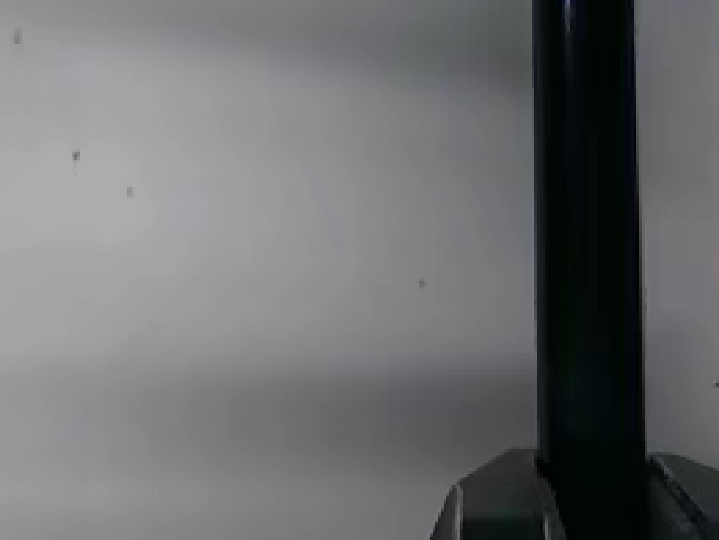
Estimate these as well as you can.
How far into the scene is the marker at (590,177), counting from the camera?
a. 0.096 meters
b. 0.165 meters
a. 0.096 meters
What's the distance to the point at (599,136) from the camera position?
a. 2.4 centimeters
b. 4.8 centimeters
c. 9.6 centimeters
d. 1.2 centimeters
c. 9.6 centimeters
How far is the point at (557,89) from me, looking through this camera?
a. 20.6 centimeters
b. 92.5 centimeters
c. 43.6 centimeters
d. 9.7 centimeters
d. 9.7 centimeters
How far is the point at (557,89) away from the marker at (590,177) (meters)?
0.008 meters
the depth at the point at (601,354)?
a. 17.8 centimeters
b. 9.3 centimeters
b. 9.3 centimeters
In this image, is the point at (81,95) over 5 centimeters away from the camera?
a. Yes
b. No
a. Yes
